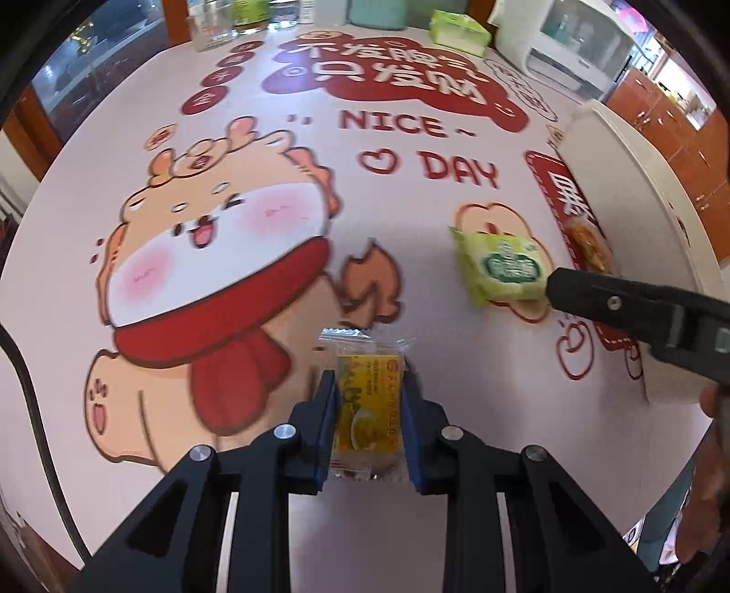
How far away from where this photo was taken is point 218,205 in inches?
5.99

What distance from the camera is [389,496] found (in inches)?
4.38

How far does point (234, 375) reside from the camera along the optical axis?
4.81 inches

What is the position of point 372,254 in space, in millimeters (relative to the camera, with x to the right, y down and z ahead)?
(5, -30, 151)

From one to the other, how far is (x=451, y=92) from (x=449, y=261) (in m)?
0.236

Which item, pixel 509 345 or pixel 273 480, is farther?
pixel 509 345

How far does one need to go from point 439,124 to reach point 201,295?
0.230m

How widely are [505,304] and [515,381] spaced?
0.045m

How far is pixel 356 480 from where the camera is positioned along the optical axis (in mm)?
113

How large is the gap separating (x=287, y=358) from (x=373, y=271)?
0.063 metres

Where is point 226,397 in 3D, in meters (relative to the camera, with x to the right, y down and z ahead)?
(-0.065, 0.042, 0.118)

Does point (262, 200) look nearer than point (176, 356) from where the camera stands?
No

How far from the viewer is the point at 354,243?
15.2 cm

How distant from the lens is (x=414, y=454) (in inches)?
2.91

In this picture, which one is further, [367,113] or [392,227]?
[367,113]

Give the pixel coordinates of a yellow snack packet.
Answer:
(368, 404)

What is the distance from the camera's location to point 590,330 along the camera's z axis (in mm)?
153

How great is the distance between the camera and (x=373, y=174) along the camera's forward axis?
0.171m
